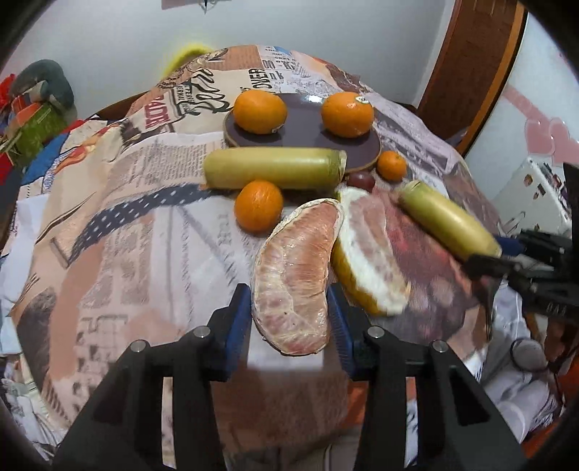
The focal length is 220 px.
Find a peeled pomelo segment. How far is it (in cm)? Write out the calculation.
Position in the image: (290, 274)
Endpoints: (254, 270), (327, 279)
Span in the image = sqrt((327 - 254)^2 + (279 - 270)^2) = 74 px
Real span ≈ 3.8 cm
Distance from the camera = focal length * real span / span in the image = 220 * 3.8 / 74 = 11.3 cm
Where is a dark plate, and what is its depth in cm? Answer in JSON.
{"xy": [302, 129], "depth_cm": 26.4}
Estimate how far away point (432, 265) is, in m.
0.155
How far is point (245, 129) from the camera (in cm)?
22.7
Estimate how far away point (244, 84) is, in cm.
39.0
